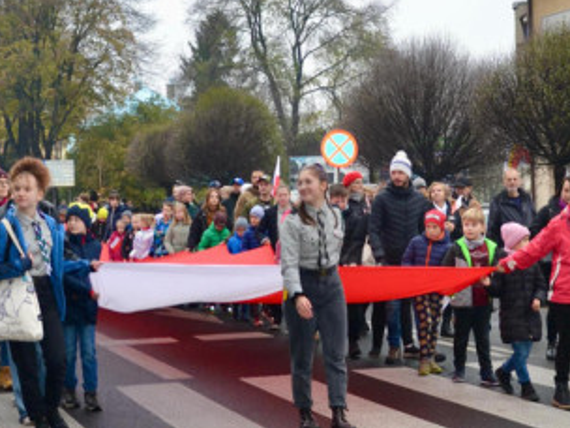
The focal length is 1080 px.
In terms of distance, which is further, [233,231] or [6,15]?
[6,15]

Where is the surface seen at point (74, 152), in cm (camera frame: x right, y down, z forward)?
(-1304, -376, 6685)

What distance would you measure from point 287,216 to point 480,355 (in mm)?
3026

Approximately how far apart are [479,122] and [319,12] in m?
30.4

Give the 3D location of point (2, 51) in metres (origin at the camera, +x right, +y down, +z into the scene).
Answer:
(-12.60, -7.23, 48.47)

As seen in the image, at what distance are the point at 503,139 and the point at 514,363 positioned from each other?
16.7 metres

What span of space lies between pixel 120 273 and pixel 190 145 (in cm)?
4160

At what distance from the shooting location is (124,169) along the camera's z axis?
65425mm

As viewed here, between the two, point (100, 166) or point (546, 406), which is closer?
point (546, 406)

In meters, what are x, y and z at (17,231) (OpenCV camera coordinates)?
(-1.82, 0.12, 7.35)

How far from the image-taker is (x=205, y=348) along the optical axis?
1213 cm

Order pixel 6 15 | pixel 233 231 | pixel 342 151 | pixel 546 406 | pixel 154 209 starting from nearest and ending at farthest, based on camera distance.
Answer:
pixel 546 406 → pixel 233 231 → pixel 342 151 → pixel 6 15 → pixel 154 209

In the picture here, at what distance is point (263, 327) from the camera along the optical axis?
547 inches

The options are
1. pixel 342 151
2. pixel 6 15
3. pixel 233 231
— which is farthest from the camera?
pixel 6 15

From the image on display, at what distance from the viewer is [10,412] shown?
8.51 m

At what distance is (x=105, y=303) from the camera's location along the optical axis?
1081cm

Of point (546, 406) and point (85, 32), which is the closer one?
point (546, 406)

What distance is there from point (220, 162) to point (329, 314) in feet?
147

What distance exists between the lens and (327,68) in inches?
2164

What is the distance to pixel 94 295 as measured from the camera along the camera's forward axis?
8433mm

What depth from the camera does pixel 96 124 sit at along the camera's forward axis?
2540 inches

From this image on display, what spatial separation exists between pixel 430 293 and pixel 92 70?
41754 millimetres

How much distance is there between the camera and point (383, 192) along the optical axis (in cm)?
1151
